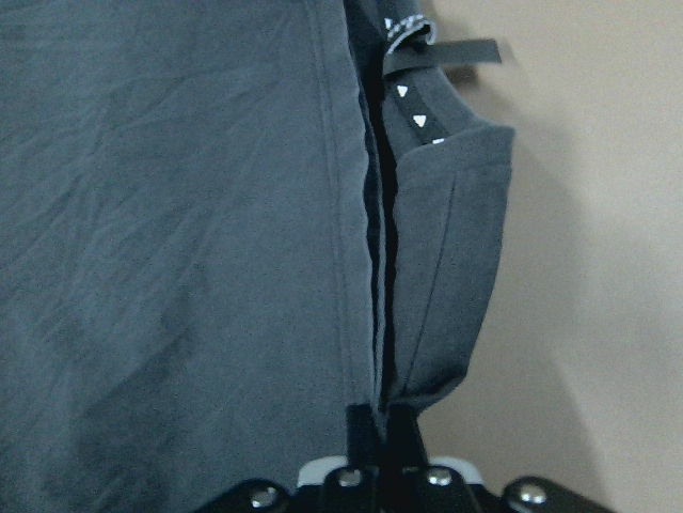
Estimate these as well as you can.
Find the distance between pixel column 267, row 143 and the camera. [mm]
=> Approx. 241mm
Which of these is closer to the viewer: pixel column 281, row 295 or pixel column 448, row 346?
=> Pixel column 448, row 346
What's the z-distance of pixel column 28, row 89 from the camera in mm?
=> Approx. 275mm
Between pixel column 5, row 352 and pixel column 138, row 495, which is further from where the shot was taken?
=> Pixel column 5, row 352
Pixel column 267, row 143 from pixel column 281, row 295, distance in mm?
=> Approx. 78mm
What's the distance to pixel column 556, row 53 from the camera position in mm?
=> Approx. 232mm
